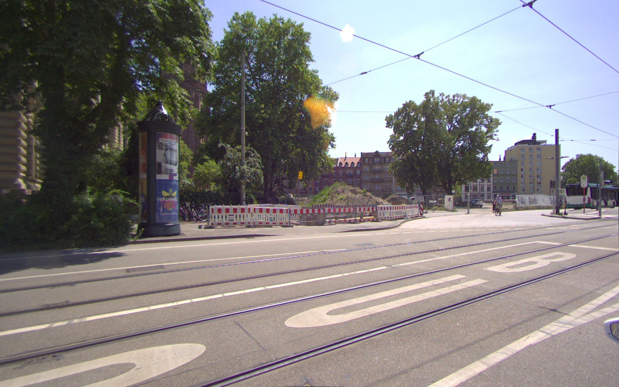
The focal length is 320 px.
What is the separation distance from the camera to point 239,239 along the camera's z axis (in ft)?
39.2

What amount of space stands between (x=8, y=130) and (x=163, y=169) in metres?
7.89

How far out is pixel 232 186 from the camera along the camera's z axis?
24.1 meters

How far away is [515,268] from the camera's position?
21.4 ft

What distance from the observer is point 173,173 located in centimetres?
1304

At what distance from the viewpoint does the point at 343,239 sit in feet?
37.3

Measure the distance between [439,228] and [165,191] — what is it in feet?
40.5

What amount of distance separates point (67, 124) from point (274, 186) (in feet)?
107

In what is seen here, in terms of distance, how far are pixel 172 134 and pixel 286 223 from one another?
7.74 m

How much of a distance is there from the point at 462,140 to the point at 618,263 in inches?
2448

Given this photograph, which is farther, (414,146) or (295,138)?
(414,146)

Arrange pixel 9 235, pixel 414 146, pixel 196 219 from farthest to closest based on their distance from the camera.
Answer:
pixel 414 146, pixel 196 219, pixel 9 235

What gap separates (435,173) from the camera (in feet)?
185

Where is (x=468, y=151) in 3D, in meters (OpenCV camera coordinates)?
(27.72, -7.60, 56.03)

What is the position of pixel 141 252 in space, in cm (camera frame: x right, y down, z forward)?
(-461, 147, 857)

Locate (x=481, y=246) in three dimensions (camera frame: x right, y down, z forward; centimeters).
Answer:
(502, 144, 939)

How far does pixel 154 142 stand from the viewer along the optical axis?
1240cm

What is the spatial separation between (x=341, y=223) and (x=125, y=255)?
12.4 meters

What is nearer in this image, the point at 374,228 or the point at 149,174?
the point at 149,174

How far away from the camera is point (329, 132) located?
35991 mm

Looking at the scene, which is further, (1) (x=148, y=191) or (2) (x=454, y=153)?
(2) (x=454, y=153)

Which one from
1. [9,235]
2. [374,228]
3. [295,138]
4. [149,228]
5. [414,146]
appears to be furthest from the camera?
[414,146]

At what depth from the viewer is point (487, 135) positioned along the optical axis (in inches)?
2369
